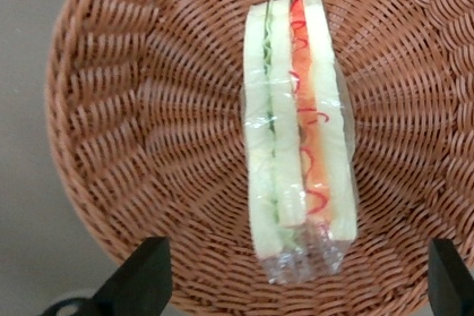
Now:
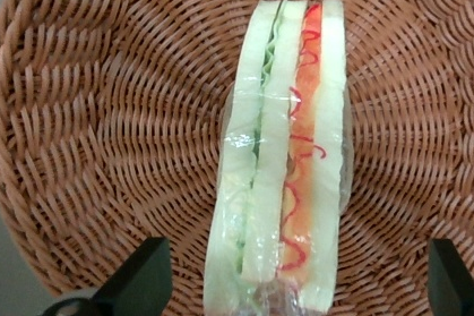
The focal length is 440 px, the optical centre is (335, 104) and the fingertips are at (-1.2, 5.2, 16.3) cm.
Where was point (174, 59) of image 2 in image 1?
[193, 73]
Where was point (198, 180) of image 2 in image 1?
[237, 170]
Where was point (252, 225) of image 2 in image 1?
[279, 183]
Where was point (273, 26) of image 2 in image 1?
[265, 25]
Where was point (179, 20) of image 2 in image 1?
[189, 40]
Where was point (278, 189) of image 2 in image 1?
[295, 152]
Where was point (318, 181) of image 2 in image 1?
[326, 140]
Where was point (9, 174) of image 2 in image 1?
[86, 196]
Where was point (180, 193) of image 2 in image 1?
[225, 184]
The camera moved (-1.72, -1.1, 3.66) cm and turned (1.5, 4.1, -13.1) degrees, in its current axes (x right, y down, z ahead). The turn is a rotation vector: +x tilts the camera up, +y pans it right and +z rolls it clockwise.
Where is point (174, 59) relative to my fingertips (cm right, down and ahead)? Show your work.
Match in image 1: (193, 73)
Lens distortion: small
Corrected for the turn = (193, 73) rotated by (-1.5, -4.1, 13.1) degrees = (168, 48)
Shift in y = 48 - 59 = -11 px
Pixels from centre = 48 - 104 = -56 px
Depth = (focal length × move down - pixels from centre × move ahead) / shift = (440 × (-1.1) - (-56) × 3.66) / (-11) = (-484 - (-204.96)) / (-11) = -279.04 / (-11) = 25.4 cm
Right of the camera = (x - centre x) × depth / focal length = (174 - 335) × 25.4 / 440 = -9.3 cm
Down from the camera = (y - centre y) × depth / focal length = (59 - 104) × 25.4 / 440 = -2.6 cm
From the fingertips = (right, down, depth) - fingertips = (-9.3, -2.6, 25.4) - (-1.2, 5.2, 16.3) = (-8.1, -7.8, 9.1) cm
Is that point where the fingertips would close? no
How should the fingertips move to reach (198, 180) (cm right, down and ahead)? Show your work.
Match in image 1: (237, 170)
Lens distortion: small
Corrected for the turn = (237, 170) rotated by (-1.5, -4.1, 13.1) degrees = (189, 155)
Shift in y = 155 - 180 = -25 px
Pixels from centre = 155 - 104 = 51 px
Depth = (focal length × move down - pixels from centre × move ahead) / shift = (440 × (-1.1) - 51 × 3.66) / (-25) = (-484 - 186.66) / (-25) = -670.66 / (-25) = 26.8 cm
Right of the camera = (x - centre x) × depth / focal length = (198 - 335) × 26.8 / 440 = -8.3 cm
Down from the camera = (y - centre y) × depth / focal length = (180 - 104) × 26.8 / 440 = 4.6 cm
From the fingertips = (right, down, depth) - fingertips = (-8.3, 4.6, 26.8) - (-1.2, 5.2, 16.3) = (-7.1, -0.6, 10.5) cm
Is that point where the fingertips would close? no
